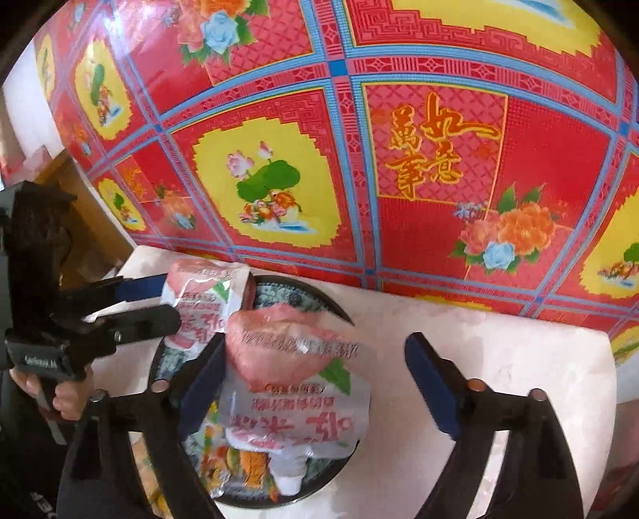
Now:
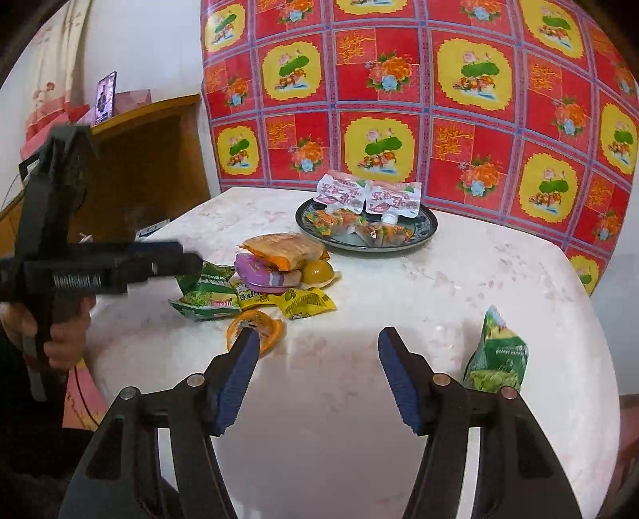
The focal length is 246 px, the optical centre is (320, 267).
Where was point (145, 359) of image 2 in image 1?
out of view
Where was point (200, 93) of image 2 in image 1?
[65, 148]
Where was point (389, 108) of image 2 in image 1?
[241, 95]
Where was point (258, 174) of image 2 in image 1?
[149, 230]
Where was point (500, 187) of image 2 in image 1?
[550, 252]
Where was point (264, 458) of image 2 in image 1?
out of view
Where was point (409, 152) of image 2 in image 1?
[320, 188]
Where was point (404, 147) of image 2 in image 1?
[307, 178]
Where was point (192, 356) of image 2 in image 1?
out of view
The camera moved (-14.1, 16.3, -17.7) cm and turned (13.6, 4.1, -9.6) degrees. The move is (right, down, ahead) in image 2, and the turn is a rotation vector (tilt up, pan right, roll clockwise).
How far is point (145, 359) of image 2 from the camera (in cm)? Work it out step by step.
Match in image 1: out of view, so can't triangulate
Depth ≈ 14.9 cm
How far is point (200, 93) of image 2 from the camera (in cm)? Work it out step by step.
Match in image 1: (65, 148)
Lens distortion: too large to triangulate
Depth ≈ 39.3 cm
